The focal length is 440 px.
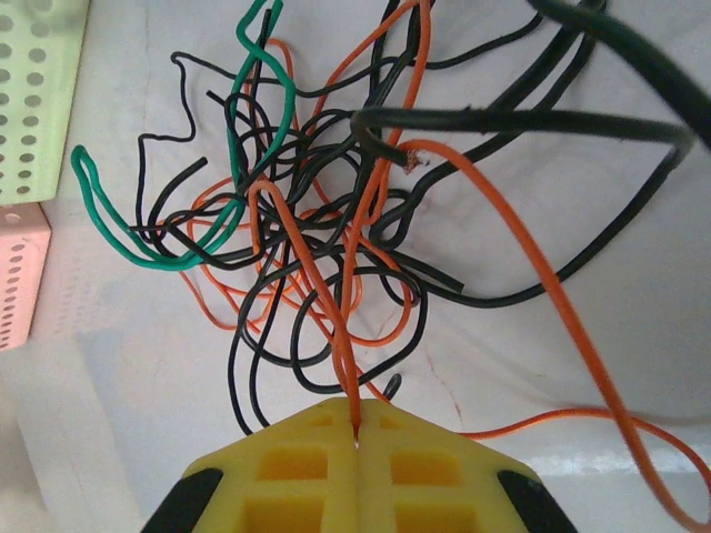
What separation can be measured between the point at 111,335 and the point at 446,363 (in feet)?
0.853

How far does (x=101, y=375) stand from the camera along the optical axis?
330 mm

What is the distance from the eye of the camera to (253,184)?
0.424ft

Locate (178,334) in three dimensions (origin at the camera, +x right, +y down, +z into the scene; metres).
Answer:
(-0.095, 0.037, 0.237)

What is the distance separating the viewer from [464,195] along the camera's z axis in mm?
117

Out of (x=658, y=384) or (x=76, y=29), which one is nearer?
(x=658, y=384)

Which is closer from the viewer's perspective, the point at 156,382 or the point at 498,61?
the point at 498,61

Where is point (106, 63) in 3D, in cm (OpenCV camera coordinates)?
(-13.3, -10.9, 23.2)

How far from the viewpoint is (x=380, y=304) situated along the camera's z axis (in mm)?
142

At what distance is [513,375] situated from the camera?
118 millimetres

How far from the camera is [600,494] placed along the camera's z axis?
0.108 m

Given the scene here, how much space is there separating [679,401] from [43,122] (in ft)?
1.083

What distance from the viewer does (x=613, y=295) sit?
9.8 cm

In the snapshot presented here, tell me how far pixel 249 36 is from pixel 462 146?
0.313 ft

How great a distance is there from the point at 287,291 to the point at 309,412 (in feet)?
0.271

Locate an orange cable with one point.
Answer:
(327, 299)

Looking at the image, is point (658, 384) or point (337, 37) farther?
point (337, 37)

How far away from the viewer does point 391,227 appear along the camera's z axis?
13.2cm
